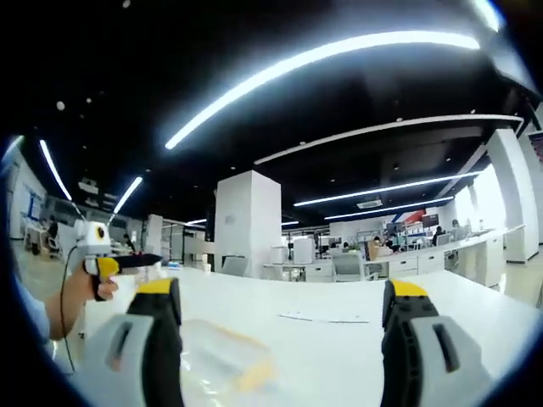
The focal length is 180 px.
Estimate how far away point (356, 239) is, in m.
5.657
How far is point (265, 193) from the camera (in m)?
3.909
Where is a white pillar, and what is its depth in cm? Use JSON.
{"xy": [248, 212], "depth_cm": 338.8}
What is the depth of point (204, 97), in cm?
203.4
